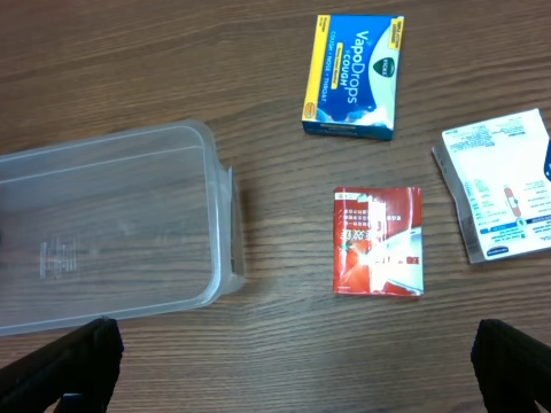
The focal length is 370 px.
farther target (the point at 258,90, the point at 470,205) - The point at 258,90.
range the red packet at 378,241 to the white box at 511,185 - 11.0 centimetres.
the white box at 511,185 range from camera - 27.6 centimetres.
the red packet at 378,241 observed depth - 29.3 centimetres.
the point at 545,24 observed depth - 33.7 centimetres.
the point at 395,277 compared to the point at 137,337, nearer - The point at 395,277.
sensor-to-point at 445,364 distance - 29.2 centimetres.
